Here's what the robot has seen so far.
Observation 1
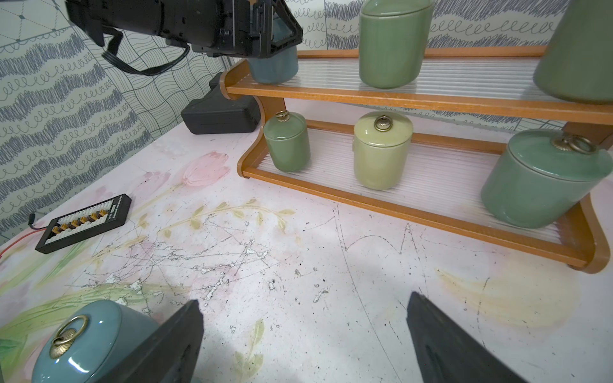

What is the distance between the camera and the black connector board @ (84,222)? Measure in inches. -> 15.9 in.
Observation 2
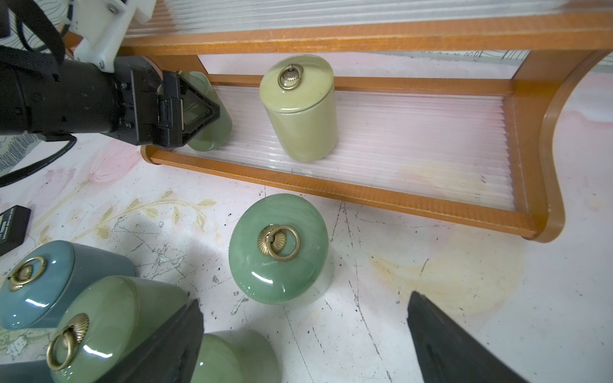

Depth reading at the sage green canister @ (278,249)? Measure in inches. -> 6.0 in.
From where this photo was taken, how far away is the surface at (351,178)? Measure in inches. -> 10.5 in.
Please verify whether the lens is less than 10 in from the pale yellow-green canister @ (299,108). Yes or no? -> Yes.
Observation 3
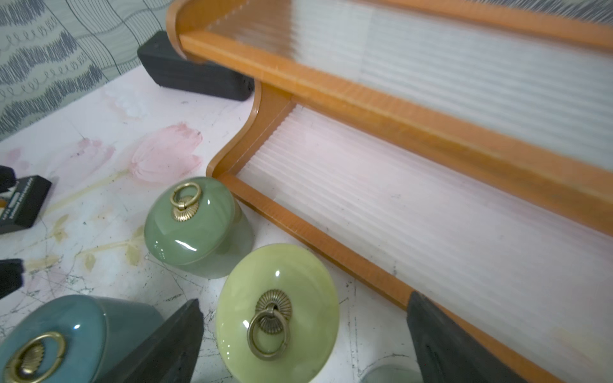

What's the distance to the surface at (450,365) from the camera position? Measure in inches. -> 2.7 in.
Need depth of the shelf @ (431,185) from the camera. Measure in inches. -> 10.4 in.
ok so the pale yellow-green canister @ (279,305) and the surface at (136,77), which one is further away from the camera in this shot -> The surface at (136,77).
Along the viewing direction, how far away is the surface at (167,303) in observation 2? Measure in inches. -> 8.4 in.
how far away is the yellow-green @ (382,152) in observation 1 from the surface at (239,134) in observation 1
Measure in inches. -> 15.0 in.
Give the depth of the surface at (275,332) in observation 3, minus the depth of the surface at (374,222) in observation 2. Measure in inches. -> -4.7 in.
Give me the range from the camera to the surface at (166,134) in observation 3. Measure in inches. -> 13.3 in.
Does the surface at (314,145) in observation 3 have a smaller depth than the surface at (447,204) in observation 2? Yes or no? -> No.
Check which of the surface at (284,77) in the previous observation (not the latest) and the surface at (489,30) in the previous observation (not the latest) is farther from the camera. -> The surface at (284,77) in the previous observation (not the latest).
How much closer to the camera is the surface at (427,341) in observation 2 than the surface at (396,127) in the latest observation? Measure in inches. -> 1.2 in.
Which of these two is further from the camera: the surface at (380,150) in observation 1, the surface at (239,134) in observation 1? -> The surface at (239,134) in observation 1.
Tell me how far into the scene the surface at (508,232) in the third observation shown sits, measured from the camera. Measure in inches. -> 9.1 in.
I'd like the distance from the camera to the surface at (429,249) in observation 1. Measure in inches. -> 11.3 in.
